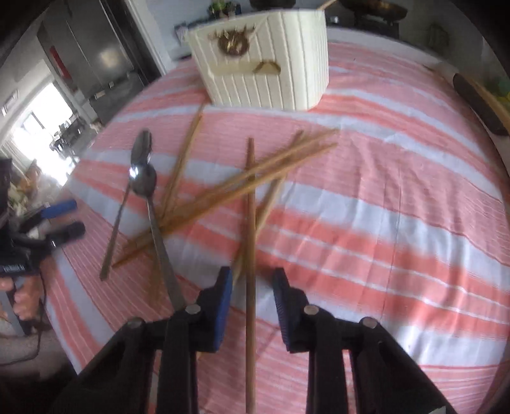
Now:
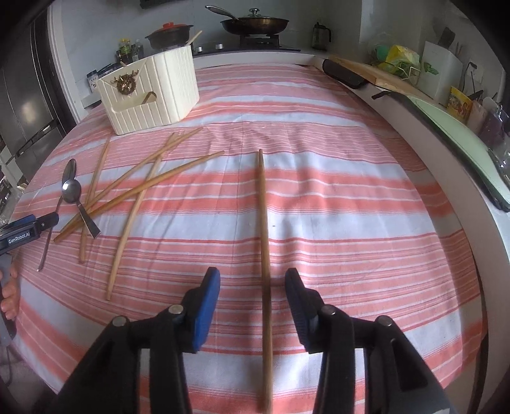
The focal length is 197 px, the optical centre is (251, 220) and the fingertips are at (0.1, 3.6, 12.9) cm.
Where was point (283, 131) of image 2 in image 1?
[441, 185]
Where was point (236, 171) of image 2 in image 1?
[392, 245]
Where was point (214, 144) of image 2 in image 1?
[364, 175]
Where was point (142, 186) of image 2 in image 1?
[257, 215]
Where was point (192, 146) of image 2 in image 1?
[332, 167]
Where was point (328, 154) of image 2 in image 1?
[476, 242]
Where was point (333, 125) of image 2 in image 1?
[480, 189]
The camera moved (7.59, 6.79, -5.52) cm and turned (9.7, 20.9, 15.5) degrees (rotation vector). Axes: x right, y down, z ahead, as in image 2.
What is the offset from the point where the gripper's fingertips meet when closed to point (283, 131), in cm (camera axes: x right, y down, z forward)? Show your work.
Match in image 1: (441, 185)
Lens distortion: too large to triangulate
Depth ≈ 24.0 cm
Right of the camera ≈ 4.2 cm
Down from the camera ≈ -11.8 cm
From the fingertips = (right, down, depth) - fingertips = (4.2, -11.8, 24.0) - (0.1, 3.6, 12.9) = (4.1, -15.4, 11.1) cm
Between the fingers? no
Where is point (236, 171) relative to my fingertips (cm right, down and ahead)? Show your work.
Match in image 1: (392, 245)
Lens distortion: large, but it has little effect on this depth
With the camera's turn undone = (392, 245) rotated by (-9.7, -20.9, -15.5) degrees = (310, 248)
Disparity in y = 248 - 171 = 77 px
Pixels from centre = 248 - 220 = 28 px
Depth = (focal length × move down - pixels from centre × move ahead) / disparity = (197 × 6.79 - 28 × (-5.52)) / 77 = (1337.63 - (-154.56)) / 77 = 1492.19 / 77 = 19.4 cm
Right of the camera = (x - centre x) × depth / focal length = (236 - 251) × 19.4 / 197 = -1.5 cm
Down from the camera = (y - centre y) × depth / focal length = (171 - 220) × 19.4 / 197 = -4.8 cm
From the fingertips = (right, down, depth) - fingertips = (-1.5, -4.8, 19.4) - (0.1, 3.6, 12.9) = (-1.6, -8.4, 6.5) cm
Between the fingers? no
